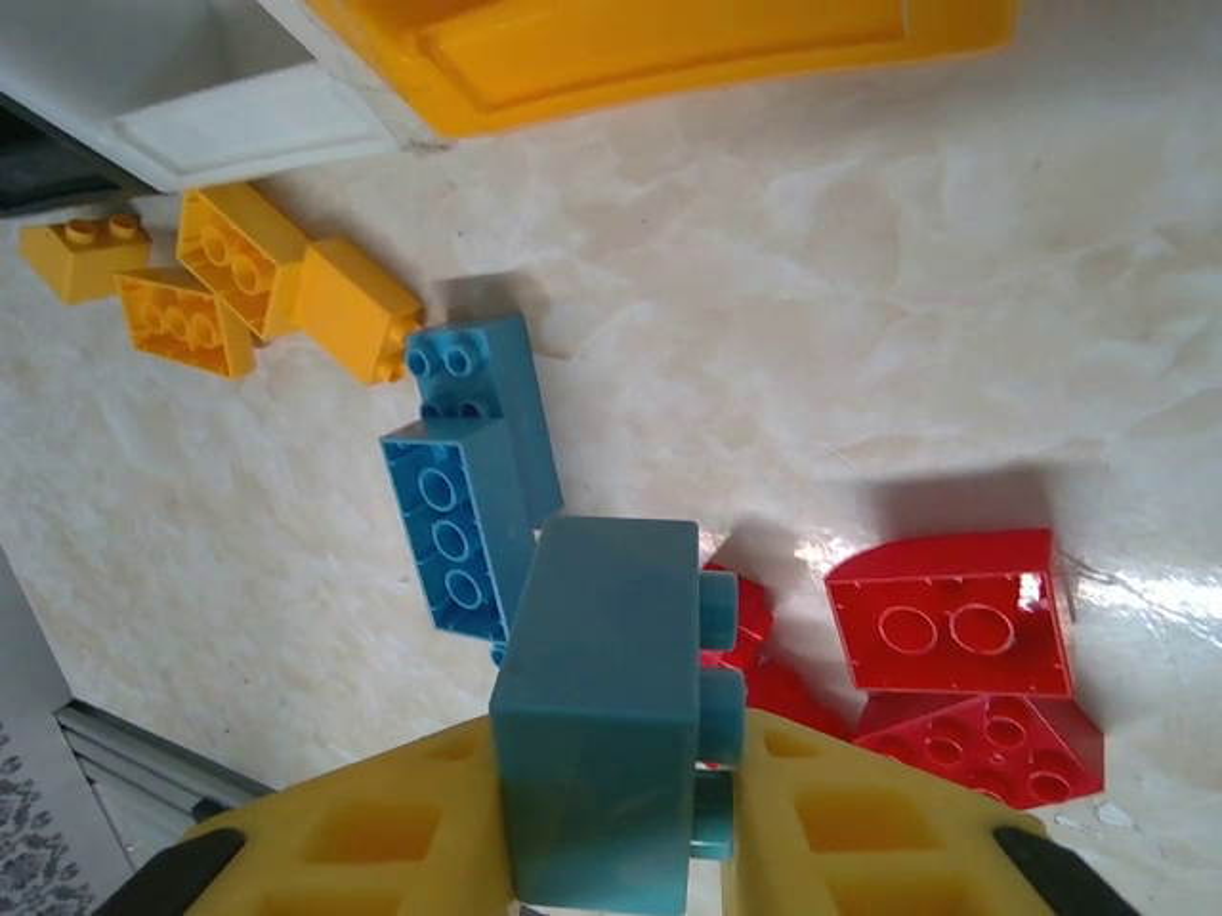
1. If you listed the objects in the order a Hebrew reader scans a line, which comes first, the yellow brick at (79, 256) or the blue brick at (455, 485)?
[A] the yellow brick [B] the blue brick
[B]
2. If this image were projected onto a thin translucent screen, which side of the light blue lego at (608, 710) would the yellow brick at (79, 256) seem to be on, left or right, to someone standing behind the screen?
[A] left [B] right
[B]
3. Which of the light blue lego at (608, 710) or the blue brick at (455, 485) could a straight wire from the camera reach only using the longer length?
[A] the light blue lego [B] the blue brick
[B]
